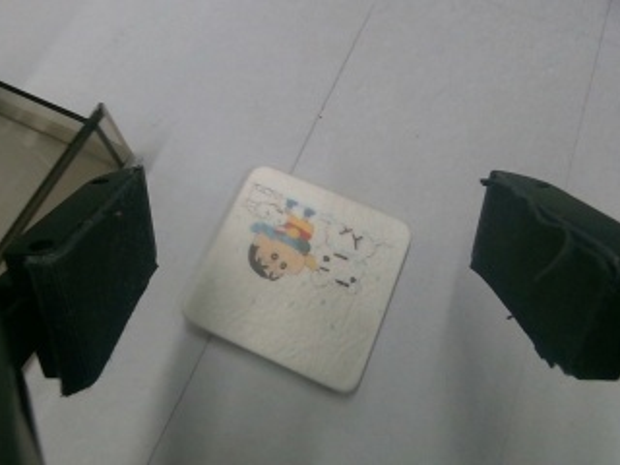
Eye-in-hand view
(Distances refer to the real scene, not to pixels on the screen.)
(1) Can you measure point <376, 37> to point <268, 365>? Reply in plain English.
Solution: Best guess: 5.3 inches.
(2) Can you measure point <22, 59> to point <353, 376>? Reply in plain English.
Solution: Best guess: 6.7 inches.
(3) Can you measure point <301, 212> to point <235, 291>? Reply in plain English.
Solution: Best guess: 1.3 inches.
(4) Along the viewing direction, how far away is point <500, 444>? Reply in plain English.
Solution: The camera is 4.9 inches from point <500, 444>.
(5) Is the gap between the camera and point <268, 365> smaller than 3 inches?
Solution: Nope.
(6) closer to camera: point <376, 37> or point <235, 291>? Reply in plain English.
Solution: The closer one is point <235, 291>.
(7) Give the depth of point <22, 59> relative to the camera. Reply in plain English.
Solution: It's roughly 6.2 inches from the lens.
